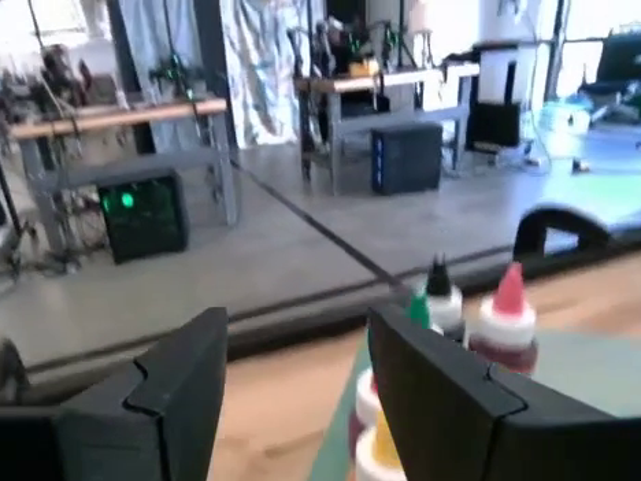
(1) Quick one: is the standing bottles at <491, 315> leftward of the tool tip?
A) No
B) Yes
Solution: A)
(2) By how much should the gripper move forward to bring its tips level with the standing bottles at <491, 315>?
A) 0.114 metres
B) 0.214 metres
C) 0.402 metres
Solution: A)
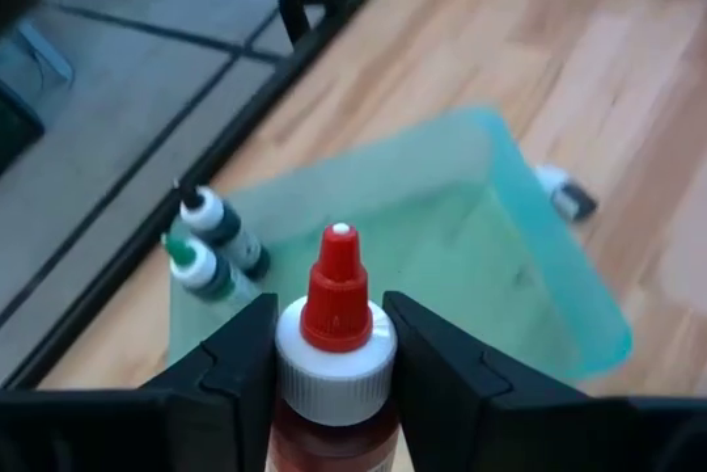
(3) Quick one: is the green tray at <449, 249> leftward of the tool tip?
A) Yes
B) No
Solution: B)
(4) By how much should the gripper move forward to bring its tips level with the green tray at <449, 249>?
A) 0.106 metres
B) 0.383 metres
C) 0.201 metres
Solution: C)
